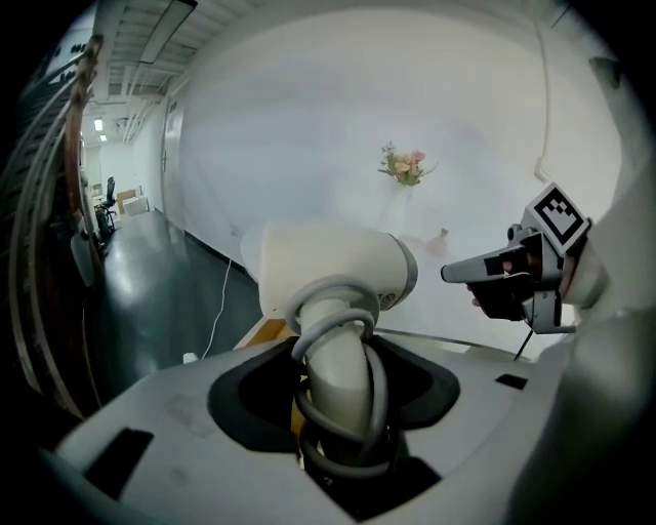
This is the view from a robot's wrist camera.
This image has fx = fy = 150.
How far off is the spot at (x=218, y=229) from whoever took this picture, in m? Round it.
roughly 1.22 meters

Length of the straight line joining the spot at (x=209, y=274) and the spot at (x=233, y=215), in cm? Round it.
roughly 59 centimeters

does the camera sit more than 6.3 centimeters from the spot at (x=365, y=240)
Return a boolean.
true

